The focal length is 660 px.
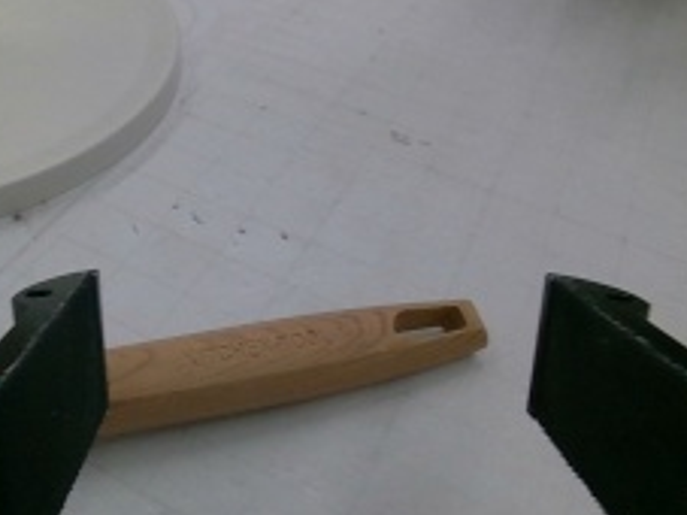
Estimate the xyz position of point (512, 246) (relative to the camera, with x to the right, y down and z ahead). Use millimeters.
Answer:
(57, -3, 237)

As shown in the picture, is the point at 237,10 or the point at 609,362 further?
the point at 237,10

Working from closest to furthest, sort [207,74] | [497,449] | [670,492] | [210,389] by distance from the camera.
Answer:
1. [670,492]
2. [210,389]
3. [497,449]
4. [207,74]

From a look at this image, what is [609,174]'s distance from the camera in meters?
0.275

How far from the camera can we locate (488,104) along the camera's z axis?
11.68 inches

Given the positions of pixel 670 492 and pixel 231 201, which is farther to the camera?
pixel 231 201

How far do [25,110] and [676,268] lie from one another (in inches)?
9.33

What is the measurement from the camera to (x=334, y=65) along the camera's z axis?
0.985 ft

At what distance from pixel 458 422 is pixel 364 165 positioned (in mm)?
110

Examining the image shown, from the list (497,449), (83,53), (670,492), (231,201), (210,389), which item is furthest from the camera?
(83,53)

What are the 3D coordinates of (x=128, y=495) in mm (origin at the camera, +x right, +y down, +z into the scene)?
(-52, 58, 152)

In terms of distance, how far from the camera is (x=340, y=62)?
0.991 feet

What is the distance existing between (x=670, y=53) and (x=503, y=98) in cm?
10.9

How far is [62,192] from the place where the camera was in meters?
0.217

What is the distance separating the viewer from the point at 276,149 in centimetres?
25.2

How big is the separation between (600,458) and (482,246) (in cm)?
14.4

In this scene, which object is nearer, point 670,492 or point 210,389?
point 670,492

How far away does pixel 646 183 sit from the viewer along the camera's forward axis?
27.5 cm

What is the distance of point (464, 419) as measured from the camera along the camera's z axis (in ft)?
0.607

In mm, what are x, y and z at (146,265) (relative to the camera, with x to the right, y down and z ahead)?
(-62, 2, 202)

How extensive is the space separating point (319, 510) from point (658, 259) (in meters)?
0.156

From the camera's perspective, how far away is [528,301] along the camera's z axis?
22.0 centimetres

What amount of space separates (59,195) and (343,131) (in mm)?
113
